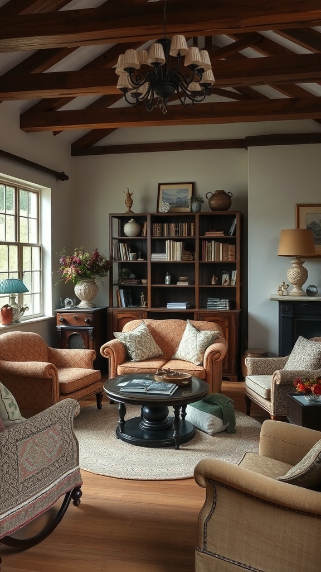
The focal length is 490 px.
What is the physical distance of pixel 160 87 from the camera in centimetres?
340

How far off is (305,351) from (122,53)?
3.93 metres

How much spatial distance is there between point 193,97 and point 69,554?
127 inches

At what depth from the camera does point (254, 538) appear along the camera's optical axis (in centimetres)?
205

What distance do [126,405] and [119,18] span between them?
368cm

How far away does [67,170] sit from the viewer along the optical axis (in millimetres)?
7270

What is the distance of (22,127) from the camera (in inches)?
233

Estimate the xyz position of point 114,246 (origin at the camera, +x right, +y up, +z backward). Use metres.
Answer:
(-0.65, 0.56, -7.02)

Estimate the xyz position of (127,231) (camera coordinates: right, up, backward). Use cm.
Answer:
(-46, 76, -695)

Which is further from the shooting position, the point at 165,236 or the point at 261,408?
the point at 165,236

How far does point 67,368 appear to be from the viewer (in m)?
5.04

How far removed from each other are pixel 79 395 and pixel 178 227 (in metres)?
3.02

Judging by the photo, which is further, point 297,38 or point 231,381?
point 231,381

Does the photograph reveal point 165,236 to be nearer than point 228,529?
No

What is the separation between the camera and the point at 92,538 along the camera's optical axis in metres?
2.74

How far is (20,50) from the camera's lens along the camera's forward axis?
3.94 meters

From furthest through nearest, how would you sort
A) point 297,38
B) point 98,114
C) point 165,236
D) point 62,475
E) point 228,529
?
point 165,236 > point 98,114 > point 297,38 > point 62,475 > point 228,529

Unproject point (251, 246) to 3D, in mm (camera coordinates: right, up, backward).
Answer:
(1213, 531, -6590)

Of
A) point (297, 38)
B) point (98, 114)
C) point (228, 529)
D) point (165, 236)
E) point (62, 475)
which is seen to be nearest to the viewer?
point (228, 529)

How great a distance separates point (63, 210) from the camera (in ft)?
23.6

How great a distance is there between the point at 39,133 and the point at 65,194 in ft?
3.45

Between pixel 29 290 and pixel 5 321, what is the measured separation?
1.06m

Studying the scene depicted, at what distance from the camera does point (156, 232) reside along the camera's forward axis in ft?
22.5
